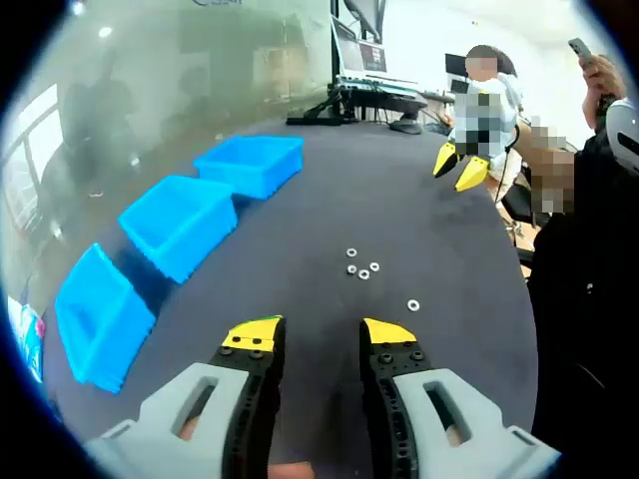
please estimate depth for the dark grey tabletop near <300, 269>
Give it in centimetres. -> approx. 19.5 cm
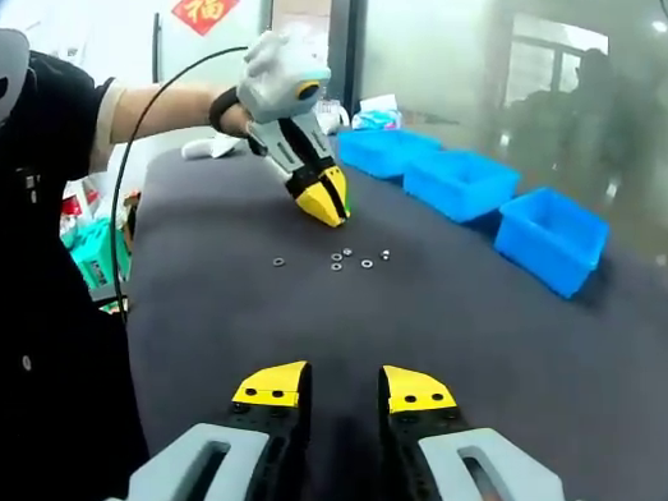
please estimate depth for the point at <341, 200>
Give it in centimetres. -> approx. 27.2 cm
